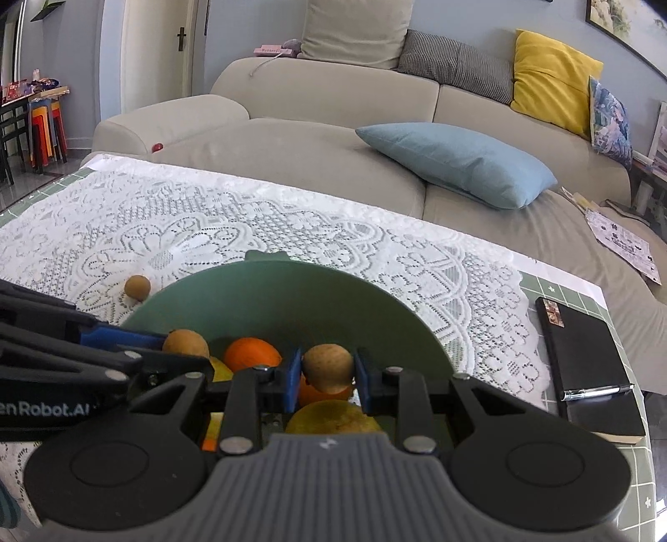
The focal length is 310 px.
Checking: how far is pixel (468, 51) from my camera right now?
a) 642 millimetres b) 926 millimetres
b
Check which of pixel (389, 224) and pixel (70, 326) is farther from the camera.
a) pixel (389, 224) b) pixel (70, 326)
a
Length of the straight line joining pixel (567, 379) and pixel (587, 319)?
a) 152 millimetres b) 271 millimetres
a
